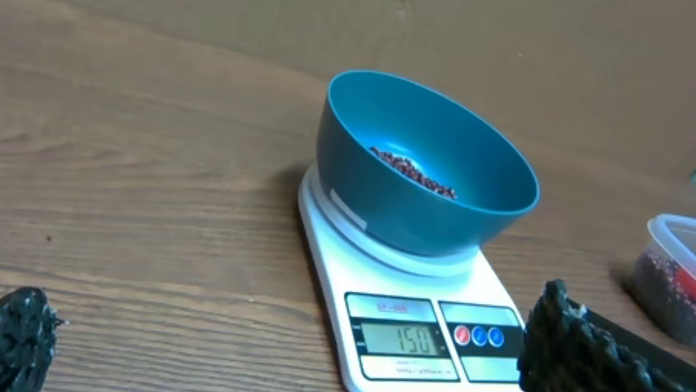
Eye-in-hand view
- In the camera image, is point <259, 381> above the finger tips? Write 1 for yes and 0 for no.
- 0.
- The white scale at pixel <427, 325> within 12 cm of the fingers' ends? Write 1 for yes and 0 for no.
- 0
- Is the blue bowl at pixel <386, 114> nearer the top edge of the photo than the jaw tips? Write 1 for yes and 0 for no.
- 1.
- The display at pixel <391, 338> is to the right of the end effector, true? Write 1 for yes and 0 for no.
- 1
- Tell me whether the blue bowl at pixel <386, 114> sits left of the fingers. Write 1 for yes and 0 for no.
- 0
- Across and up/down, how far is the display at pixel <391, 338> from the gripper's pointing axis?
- Move the gripper 0.057 m right and 0.169 m down.
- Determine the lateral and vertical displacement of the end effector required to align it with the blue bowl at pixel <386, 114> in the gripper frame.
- Move 0.077 m right and 0.099 m down.
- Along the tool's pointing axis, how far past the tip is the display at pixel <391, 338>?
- Roughly 0.148 m ahead of the tips.
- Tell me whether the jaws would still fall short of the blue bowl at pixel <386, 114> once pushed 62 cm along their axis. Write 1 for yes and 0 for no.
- 0
